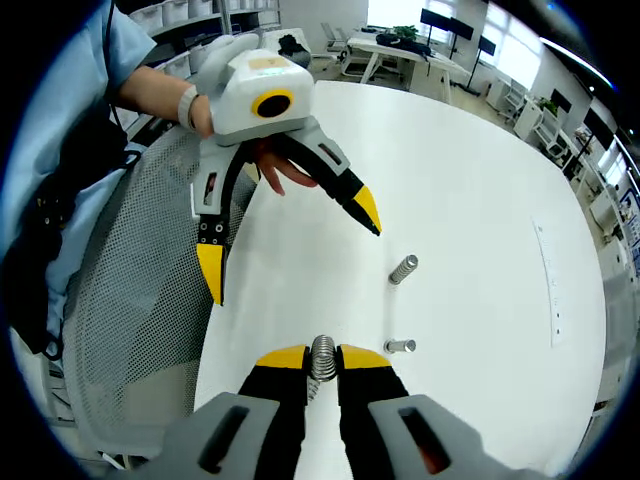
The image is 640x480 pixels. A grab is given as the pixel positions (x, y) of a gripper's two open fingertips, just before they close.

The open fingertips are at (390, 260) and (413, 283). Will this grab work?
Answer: Yes

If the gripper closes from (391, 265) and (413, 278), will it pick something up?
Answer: Yes

